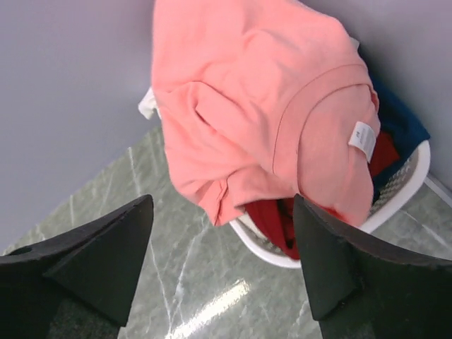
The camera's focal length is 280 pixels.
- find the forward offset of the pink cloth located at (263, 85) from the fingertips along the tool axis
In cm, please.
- Estimated 14.1 centimeters.
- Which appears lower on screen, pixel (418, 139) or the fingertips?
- In the photo, the fingertips appear lower than pixel (418, 139).
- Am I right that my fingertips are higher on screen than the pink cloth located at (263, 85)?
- No.
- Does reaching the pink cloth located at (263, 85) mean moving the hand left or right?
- Right!
